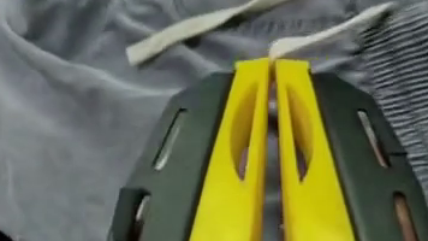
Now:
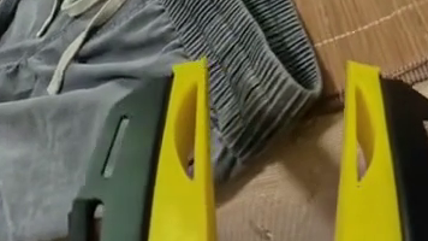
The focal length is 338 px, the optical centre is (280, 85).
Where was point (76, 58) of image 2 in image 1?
[190, 39]
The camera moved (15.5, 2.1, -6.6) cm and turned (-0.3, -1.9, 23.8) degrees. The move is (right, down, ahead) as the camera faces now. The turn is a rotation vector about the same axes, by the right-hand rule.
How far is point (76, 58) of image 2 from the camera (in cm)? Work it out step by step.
Match in image 1: (190, 39)
Lens distortion: too large to triangulate
Estimated depth: about 33.6 cm
